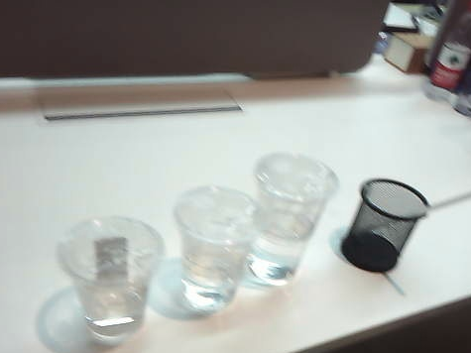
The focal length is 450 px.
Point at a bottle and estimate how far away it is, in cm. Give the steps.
Location: (453, 58)
Endpoints: (444, 43), (470, 55)
Apparent size = √((470 - 444)² + (55 - 43)²) = 29 px
Real size ≈ 6.8 cm
Distance from the camera = focal length × real size / apparent size = 450 × 6.8 / 29 = 105.5 cm
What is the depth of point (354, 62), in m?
1.152
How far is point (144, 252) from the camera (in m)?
0.432
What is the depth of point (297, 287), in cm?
57.5
